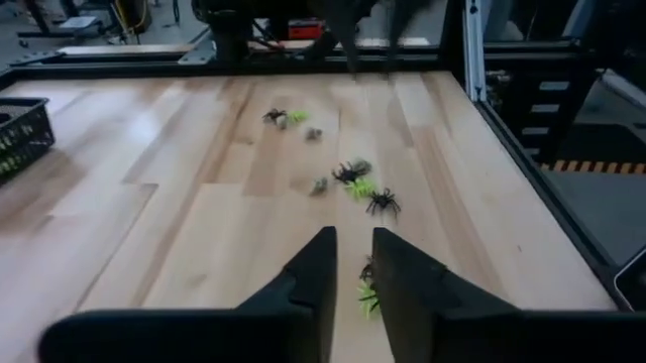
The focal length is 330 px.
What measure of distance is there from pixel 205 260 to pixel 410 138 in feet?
0.83

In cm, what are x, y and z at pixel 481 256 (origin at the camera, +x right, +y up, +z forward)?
(11.8, -5.4, 24.6)

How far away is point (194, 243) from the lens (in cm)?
26.4

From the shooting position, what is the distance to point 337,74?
20.82 inches

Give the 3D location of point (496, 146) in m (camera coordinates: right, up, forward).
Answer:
(0.187, 0.042, 0.358)

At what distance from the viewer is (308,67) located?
52.7 cm

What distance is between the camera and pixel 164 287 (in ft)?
0.77

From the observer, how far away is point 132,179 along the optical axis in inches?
13.00

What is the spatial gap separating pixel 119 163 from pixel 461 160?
36.6 centimetres

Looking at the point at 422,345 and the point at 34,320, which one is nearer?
the point at 422,345

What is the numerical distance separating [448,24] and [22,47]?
14.778 ft

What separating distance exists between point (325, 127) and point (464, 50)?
0.24 metres

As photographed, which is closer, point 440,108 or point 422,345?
point 422,345

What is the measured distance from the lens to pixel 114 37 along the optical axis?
137.96 inches

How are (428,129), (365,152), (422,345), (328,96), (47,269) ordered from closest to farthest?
(422,345), (47,269), (365,152), (428,129), (328,96)

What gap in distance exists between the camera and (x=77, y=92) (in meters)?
0.50

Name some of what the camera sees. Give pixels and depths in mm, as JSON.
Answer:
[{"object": "yellow-green spider", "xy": [367, 295], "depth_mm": 220}, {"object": "loose spiders", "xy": [351, 172], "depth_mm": 326}]

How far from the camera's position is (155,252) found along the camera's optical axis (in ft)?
0.85
